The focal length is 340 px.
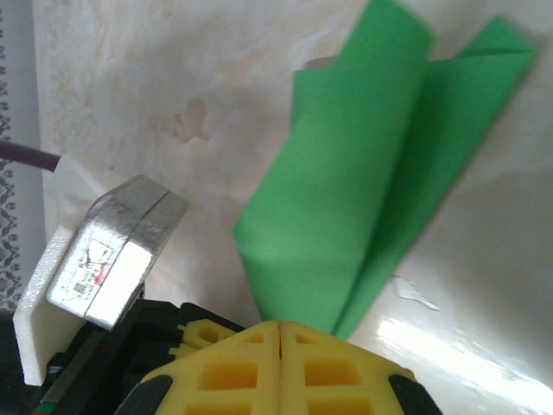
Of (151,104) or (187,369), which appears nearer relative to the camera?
(187,369)

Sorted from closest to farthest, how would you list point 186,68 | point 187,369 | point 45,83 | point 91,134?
point 187,369 < point 186,68 < point 91,134 < point 45,83

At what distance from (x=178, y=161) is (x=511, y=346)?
0.200m

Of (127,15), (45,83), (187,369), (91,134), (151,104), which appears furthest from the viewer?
(45,83)

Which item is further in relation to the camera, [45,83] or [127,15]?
[45,83]

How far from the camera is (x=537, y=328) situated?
90 mm

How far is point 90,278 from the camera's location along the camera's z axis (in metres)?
0.099

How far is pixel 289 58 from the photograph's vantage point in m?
0.148

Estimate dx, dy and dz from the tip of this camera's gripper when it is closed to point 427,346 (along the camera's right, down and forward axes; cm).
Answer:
(5.0, 1.0, 1.9)

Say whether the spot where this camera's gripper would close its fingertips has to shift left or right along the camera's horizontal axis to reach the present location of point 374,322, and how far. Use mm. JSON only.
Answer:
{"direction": "right", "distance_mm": 36}

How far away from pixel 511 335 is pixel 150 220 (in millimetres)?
110

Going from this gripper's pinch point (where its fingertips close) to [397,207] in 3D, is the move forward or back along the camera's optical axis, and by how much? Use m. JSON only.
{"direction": "forward", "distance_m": 0.022}

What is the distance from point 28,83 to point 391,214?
0.725 m

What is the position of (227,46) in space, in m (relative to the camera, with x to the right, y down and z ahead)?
(-0.026, -0.087, 0.179)

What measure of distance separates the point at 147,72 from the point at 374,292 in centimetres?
22.8

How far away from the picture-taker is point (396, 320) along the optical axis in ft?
0.395

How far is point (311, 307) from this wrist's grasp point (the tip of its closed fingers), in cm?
4.7

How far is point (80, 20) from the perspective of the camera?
0.364 m

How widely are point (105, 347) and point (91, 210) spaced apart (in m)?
0.060

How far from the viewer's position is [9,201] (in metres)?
0.612

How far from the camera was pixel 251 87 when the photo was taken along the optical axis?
0.167 metres

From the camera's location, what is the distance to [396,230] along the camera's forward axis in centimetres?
11.6

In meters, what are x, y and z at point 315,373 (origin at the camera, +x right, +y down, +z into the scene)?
(0.008, 0.034, 0.072)

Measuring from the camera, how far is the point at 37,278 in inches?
3.95

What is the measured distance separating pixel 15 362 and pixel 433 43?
0.603 feet

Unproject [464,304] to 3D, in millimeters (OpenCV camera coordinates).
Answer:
(58, 29, 103)
